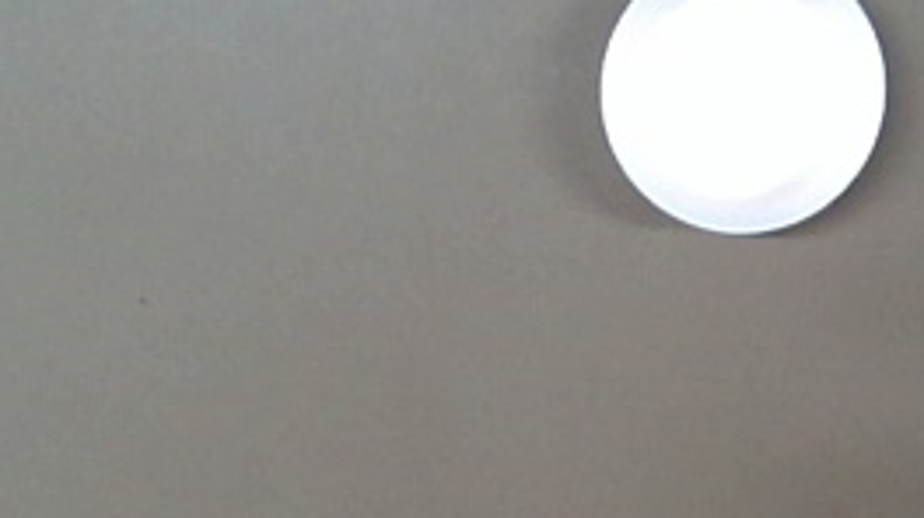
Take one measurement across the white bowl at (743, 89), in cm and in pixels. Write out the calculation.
Actual span ≈ 12.3 cm
Edge pixels: (603, 91), (883, 91)
Apparent span = 883 - 603 = 280 px
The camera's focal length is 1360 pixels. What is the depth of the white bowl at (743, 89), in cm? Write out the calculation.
Depth = focal length * actual span / apparent span = 1360 * 12.3 / 280 = 59.7 cm
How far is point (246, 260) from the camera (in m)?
0.65
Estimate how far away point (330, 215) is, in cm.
64.0
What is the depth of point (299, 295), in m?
0.65
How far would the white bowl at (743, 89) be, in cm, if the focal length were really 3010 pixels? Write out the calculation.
Depth = focal length * actual span / apparent span = 3010 * 12.3 / 280 = 132.2 cm
